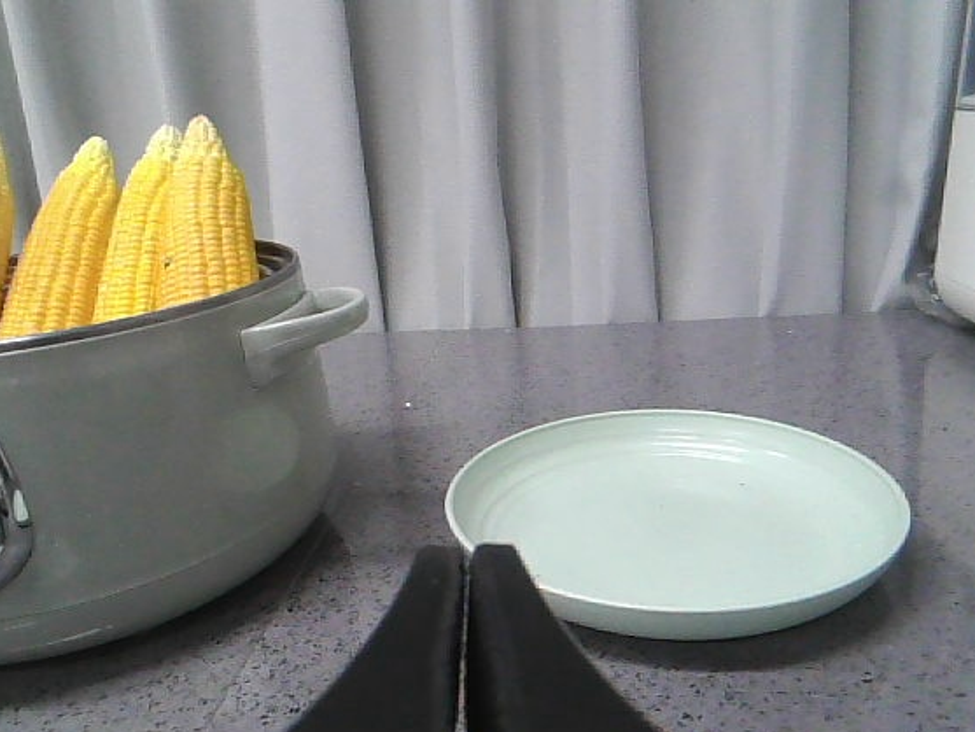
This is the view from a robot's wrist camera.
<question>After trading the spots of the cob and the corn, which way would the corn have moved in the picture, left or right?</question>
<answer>Right.</answer>
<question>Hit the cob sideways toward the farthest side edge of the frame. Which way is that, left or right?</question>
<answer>Right.</answer>
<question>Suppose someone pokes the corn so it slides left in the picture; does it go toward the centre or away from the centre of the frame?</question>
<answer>Away from the centre.</answer>
